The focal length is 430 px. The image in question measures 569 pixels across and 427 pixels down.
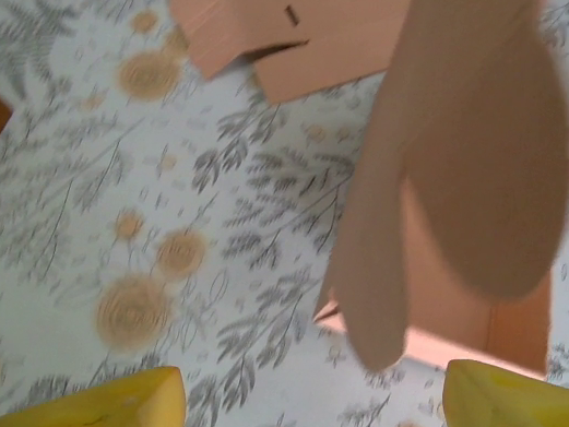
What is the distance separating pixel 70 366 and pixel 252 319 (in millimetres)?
99

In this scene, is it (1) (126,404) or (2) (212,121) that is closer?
(1) (126,404)

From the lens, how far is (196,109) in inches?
11.88

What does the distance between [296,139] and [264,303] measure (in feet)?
0.374

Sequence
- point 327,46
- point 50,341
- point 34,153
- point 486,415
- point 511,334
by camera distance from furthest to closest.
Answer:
point 327,46, point 34,153, point 50,341, point 511,334, point 486,415

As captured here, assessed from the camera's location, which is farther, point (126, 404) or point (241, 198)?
point (241, 198)

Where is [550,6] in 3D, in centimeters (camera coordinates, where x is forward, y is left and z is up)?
(34.8, -22.3, 17.4)

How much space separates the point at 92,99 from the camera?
30.6 centimetres

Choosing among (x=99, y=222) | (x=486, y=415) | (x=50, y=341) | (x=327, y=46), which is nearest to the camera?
(x=486, y=415)

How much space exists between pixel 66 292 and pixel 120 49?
0.186 m

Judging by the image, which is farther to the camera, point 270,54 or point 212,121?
point 270,54

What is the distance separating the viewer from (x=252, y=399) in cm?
21.8

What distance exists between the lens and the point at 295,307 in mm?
239

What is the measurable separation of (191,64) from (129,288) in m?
0.171

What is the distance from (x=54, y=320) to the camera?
23.8 cm

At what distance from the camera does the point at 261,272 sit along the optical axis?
24.8 centimetres

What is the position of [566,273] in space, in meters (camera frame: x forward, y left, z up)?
(0.245, -0.170, -0.036)

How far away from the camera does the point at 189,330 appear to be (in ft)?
0.769

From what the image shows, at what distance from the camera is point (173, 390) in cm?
8.8

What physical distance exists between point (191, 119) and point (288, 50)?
0.278 feet

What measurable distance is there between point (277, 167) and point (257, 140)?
26 millimetres

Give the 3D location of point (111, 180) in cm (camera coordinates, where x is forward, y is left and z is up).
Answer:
(27.7, 11.0, 2.1)

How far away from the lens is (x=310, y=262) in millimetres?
251
